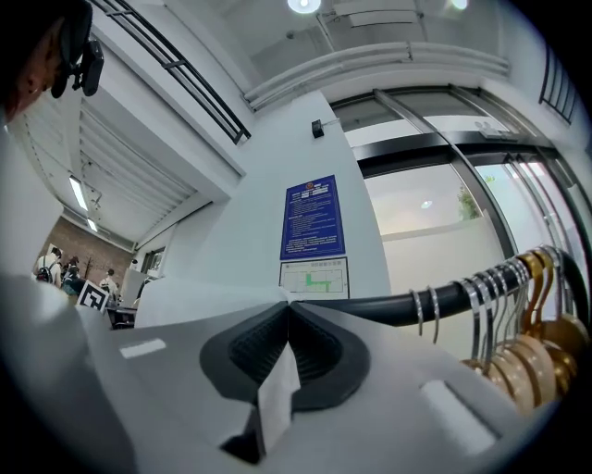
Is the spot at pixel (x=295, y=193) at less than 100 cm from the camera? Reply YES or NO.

YES.

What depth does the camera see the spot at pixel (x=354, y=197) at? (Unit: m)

Its depth is about 0.614 m.

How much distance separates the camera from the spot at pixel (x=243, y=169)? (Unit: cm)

It's about 125.5 cm away.

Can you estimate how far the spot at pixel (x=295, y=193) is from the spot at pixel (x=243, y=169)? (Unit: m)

approx 0.774 m

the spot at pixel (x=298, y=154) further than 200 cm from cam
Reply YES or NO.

NO.

